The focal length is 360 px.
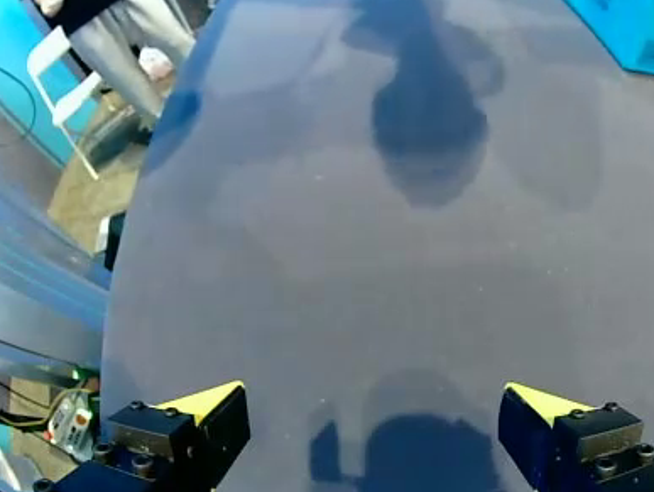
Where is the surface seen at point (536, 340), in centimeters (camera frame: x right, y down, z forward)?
(15.1, 6.9, 21.9)

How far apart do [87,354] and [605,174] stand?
0.873m

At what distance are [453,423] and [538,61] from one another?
1.351ft

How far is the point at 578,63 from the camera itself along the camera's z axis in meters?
0.326

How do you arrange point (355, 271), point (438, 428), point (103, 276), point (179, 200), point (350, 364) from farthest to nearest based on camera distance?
point (103, 276), point (179, 200), point (355, 271), point (350, 364), point (438, 428)

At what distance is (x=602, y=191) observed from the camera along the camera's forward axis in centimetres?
25.2

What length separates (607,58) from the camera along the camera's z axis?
32.2 centimetres

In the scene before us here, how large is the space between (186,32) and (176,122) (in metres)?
1.146

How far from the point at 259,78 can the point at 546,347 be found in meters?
0.436

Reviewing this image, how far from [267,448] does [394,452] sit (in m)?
0.094

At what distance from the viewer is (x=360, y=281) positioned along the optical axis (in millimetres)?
273

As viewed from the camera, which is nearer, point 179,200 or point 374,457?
point 374,457

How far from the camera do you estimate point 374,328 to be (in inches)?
10.04

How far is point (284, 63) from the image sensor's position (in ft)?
1.395

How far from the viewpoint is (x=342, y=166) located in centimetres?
32.5

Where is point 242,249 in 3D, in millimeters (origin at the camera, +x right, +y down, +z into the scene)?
(-76, 3, 312)

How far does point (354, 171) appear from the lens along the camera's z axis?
1.047ft

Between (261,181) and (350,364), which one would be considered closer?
(350,364)

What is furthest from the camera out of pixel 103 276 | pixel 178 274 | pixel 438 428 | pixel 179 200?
pixel 103 276

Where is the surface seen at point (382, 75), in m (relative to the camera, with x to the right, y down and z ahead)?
(0.059, -0.197, 0.373)

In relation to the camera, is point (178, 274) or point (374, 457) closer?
point (374, 457)

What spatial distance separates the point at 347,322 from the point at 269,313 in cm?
6.4

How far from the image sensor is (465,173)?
0.293 m
